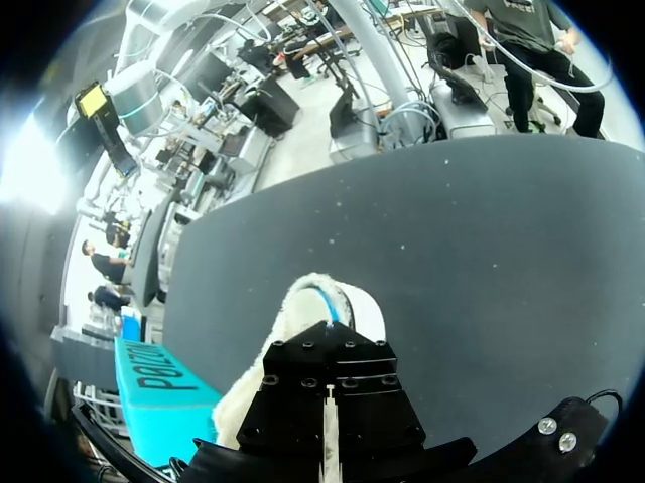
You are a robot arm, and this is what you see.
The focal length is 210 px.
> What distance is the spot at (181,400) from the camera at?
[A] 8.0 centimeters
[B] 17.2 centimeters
B
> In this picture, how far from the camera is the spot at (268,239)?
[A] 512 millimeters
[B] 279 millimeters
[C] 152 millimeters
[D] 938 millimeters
B
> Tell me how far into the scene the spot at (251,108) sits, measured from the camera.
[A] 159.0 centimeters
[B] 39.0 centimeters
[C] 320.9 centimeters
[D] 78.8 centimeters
A
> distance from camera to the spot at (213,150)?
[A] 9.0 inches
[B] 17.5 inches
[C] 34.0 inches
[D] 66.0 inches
D
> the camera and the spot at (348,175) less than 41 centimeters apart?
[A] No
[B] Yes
B
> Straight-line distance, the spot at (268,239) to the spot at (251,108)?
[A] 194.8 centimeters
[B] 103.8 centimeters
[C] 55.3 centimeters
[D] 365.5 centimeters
A
